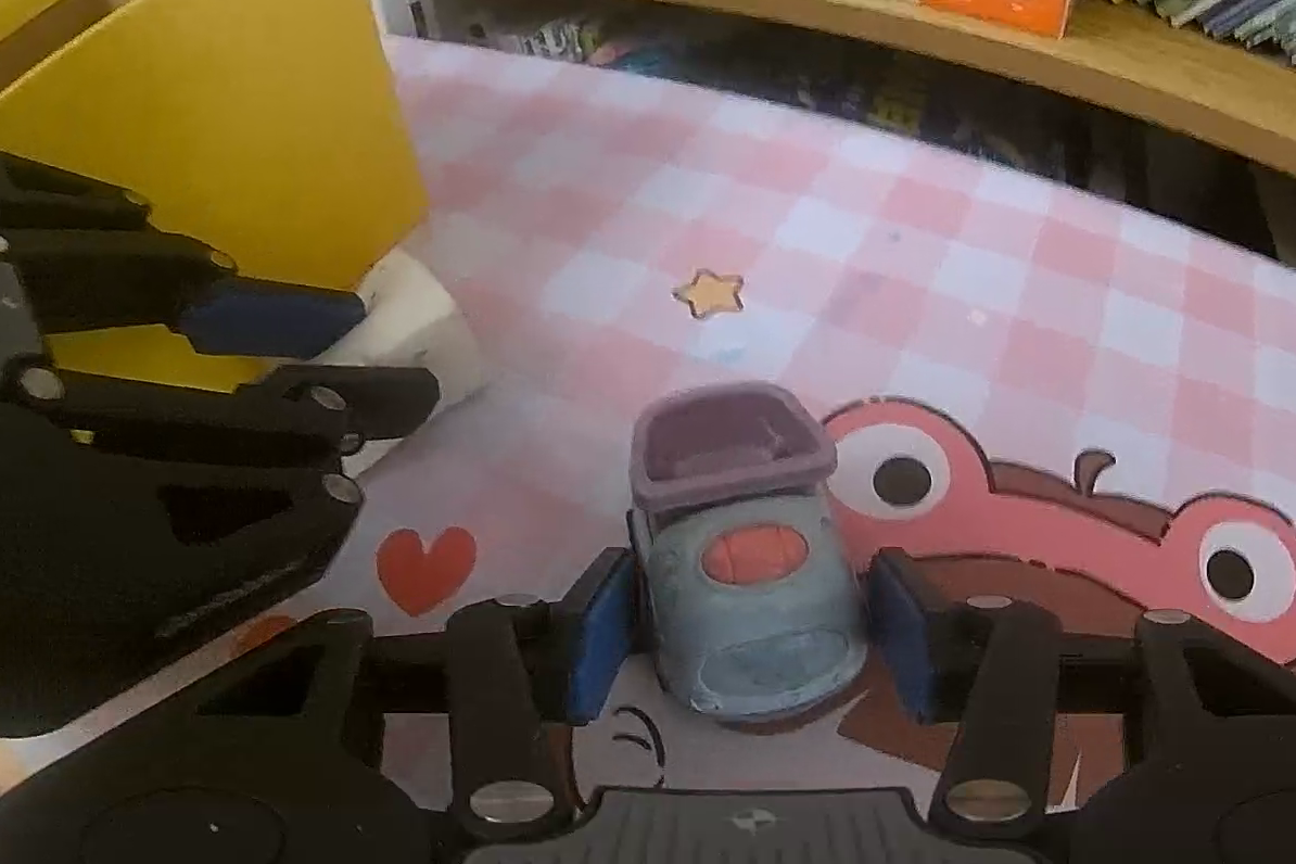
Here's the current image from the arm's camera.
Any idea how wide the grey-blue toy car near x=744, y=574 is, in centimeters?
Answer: Approximately 3.2 cm.
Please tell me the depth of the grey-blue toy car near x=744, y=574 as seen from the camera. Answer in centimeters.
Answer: It's roughly 12.2 cm from the lens.
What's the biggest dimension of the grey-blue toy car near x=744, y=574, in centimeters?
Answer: 6.0 cm end to end.
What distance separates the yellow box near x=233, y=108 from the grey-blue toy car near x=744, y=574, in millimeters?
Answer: About 180 mm, straight-line.
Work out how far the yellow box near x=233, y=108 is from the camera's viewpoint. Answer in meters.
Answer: 0.178 m or so.
